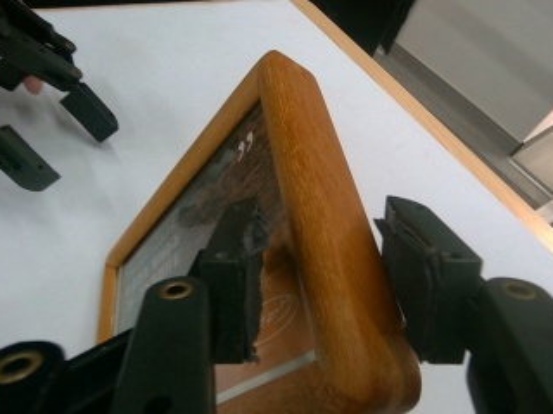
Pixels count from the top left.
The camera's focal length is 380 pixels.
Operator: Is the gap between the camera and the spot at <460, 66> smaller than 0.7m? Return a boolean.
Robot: false
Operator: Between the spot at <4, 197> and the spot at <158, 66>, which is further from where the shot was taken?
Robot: the spot at <158, 66>
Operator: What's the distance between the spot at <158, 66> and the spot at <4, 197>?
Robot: approx. 0.184m
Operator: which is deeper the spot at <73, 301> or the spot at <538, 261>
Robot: the spot at <538, 261>
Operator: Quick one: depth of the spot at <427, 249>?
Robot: approx. 0.076m
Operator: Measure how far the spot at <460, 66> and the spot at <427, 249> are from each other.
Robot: approx. 1.829m
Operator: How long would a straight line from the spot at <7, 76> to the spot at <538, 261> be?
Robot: approx. 0.447m
